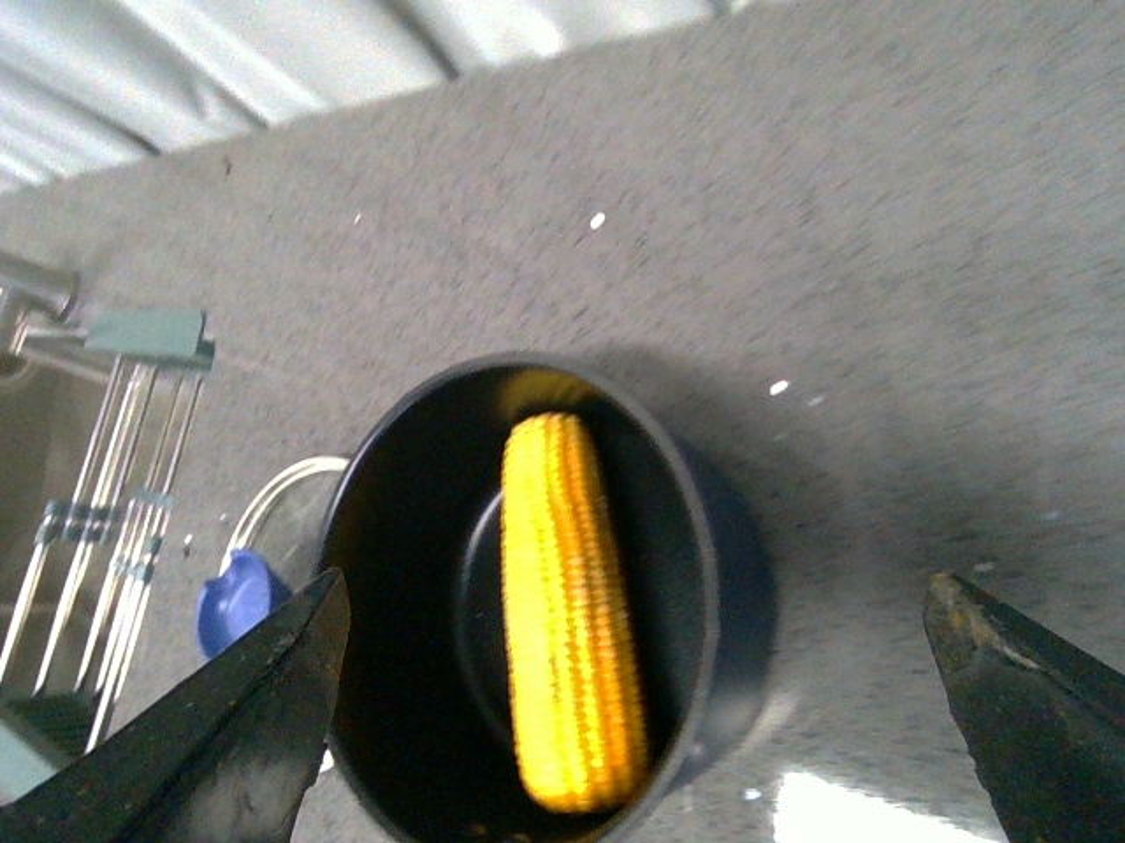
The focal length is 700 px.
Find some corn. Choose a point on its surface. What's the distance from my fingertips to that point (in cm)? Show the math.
Where the fingertips would meet: pixel (618, 586), depth: about 10.0 cm
Corn: pixel (572, 659), depth: about 25.4 cm
Forward = object depth - fingertip depth = 25.4 - 10.0 = 15.4 cm
Right of the fingertips: about -0.5 cm
Down from the fingertips: about 6.1 cm
Total distance = sqrt(forward^2 + right^2 + down^2) = sqrt(15.4^2 + (-0.5)^2 + 6.1^2) = 16.6 cm
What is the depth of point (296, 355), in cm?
46.5
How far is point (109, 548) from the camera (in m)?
0.564
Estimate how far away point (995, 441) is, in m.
0.239
